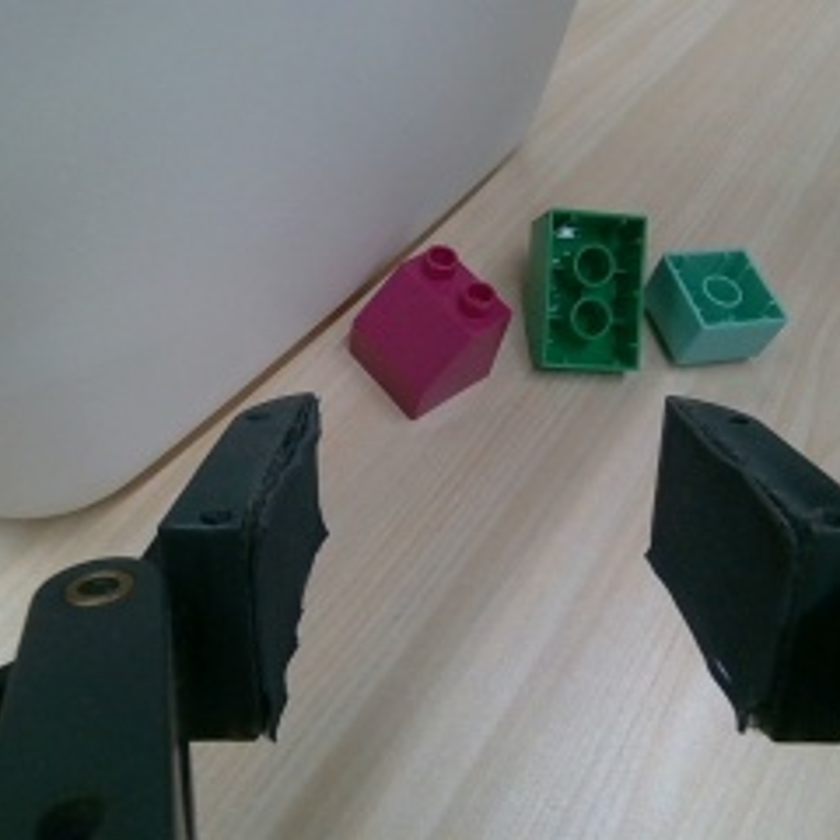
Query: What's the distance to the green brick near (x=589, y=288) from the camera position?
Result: Roughly 237mm from the viewpoint.
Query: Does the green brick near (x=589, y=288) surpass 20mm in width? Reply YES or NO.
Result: YES
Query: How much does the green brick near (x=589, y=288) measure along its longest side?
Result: It measures roughly 50mm.
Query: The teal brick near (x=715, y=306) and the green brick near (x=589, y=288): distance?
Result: Around 41mm.
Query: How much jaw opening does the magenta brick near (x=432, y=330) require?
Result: Probably around 41mm.
